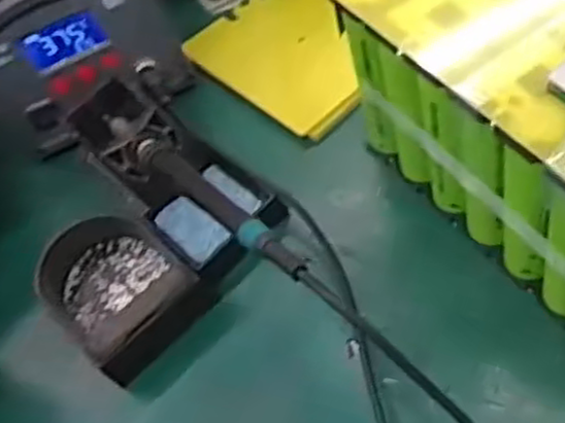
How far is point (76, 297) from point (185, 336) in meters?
0.07

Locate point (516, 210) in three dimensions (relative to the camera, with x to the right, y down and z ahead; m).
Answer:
(0.126, 0.000, 0.389)

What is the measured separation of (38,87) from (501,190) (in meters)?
0.34

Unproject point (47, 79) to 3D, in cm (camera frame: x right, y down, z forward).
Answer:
(-15.3, -9.2, 56.7)

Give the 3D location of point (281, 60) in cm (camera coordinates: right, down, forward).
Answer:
(0.3, -13.4, 67.7)

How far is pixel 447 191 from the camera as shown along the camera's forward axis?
45.9 cm

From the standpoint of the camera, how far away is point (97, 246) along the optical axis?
0.54m

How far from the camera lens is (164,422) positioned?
0.48 metres

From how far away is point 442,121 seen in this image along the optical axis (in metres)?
0.40

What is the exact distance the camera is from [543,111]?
1.119 feet

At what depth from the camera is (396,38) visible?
39.0 cm

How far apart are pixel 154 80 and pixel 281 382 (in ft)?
0.77

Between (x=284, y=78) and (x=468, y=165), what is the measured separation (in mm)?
311

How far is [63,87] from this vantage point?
1.872 ft

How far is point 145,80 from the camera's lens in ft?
1.82

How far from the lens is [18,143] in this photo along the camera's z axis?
23.00 inches
